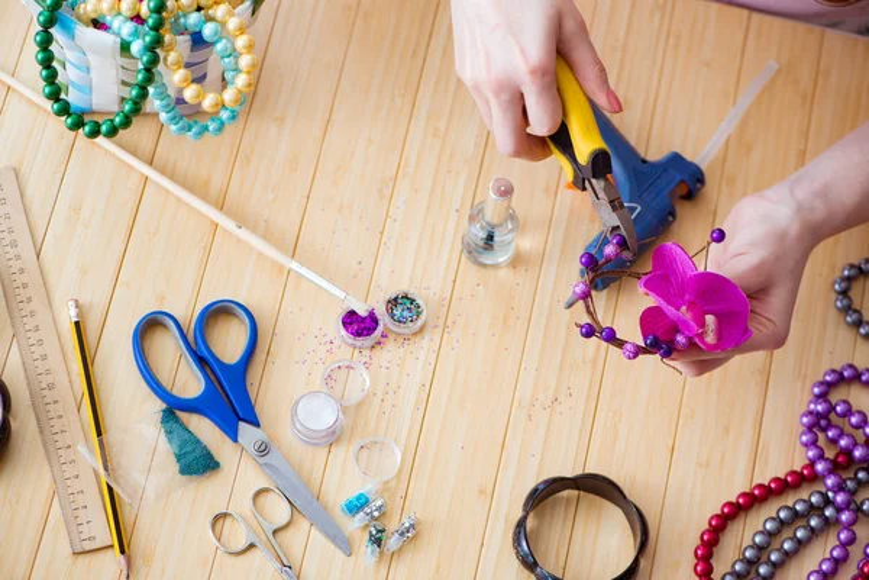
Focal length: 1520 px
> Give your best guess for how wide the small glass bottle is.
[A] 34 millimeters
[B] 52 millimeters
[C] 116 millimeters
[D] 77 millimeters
A
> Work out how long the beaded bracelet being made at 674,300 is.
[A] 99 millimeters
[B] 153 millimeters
A
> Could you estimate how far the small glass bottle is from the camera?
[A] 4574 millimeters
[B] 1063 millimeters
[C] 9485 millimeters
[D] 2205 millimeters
B
